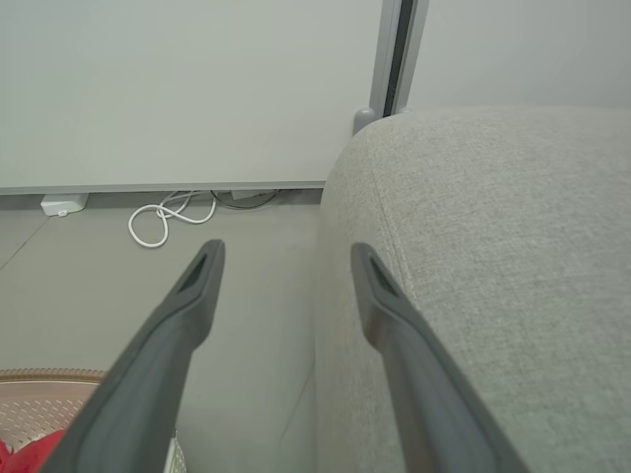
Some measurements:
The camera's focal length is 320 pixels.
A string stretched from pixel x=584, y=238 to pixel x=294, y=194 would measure 686 mm.
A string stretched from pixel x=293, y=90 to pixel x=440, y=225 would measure 487 mm.
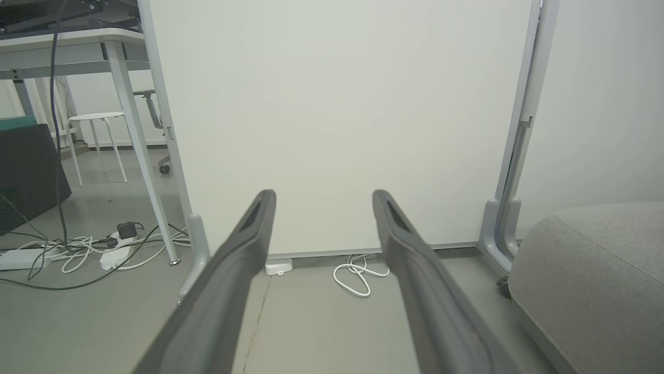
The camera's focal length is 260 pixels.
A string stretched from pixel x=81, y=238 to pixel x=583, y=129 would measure 2041 mm.
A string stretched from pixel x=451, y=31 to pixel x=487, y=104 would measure 226 mm.
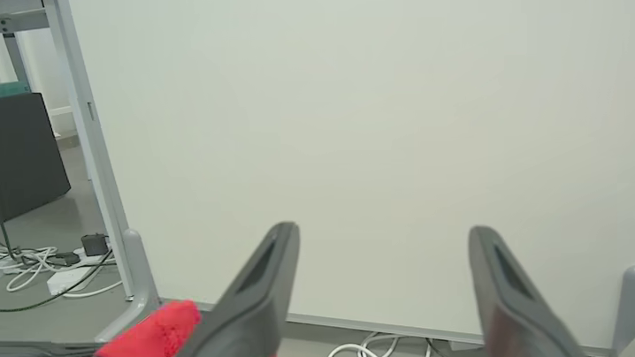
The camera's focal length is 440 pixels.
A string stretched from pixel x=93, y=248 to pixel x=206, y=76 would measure 898 mm.
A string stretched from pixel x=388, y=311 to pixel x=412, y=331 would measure 59 mm.
